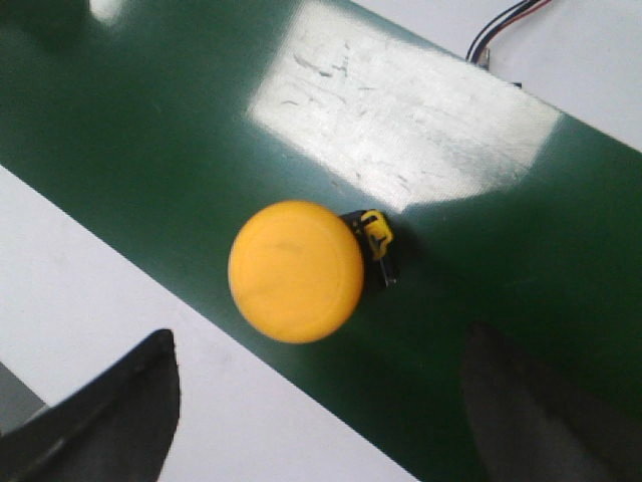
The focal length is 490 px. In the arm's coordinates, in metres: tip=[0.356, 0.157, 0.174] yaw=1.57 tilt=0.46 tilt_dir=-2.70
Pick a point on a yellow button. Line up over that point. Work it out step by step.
Yellow button: at (295, 270)
Where the gripper would land: (372, 318)
Offset right in the picture ~ -0.012 m
Offset up in the picture ~ 0.022 m
Picture right, in the arm's axes = (cos(yaw), sin(yaw)) = (cos(1.57), sin(1.57)) = (0.001, 1.000)
Picture up, in the arm's axes = (-sin(yaw), cos(yaw)) = (-1.000, 0.001)
Move = offset right * picture right + offset up * picture up = -0.012 * (0.001, 1.000) + 0.022 * (-1.000, 0.001) = (-0.022, -0.012) m
New position = tip + move = (0.356, 0.157) + (-0.022, -0.012) = (0.334, 0.145) m
Distance to move = sqrt((-0.022)**2 + (-0.012)**2) = 0.025 m
Lined up before moving (within 0.02 m)? 0.025 >= 0.02, so no
